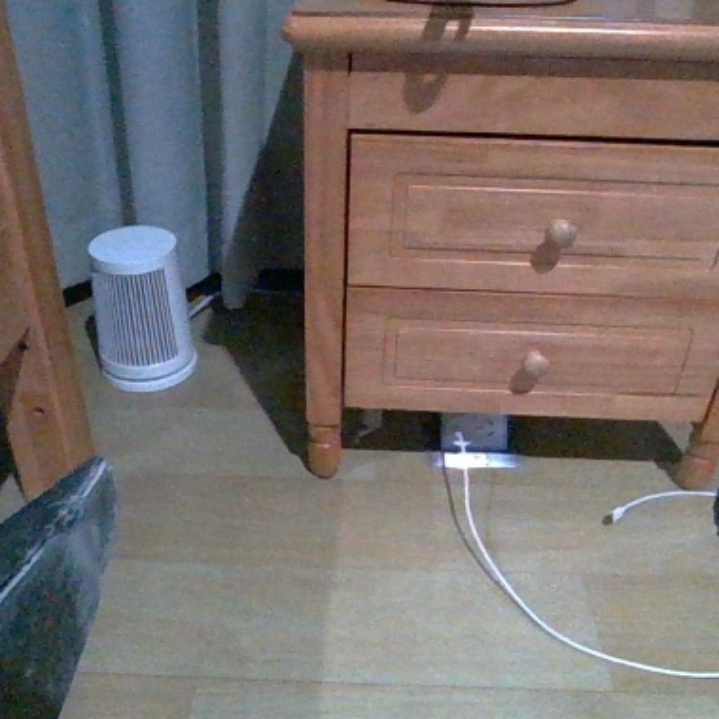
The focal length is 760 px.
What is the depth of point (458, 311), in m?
0.728
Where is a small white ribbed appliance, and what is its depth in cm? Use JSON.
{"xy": [144, 307], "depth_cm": 96.7}
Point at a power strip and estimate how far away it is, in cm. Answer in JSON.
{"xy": [470, 432], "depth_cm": 90.3}
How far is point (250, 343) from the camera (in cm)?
111.9
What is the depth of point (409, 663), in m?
0.676
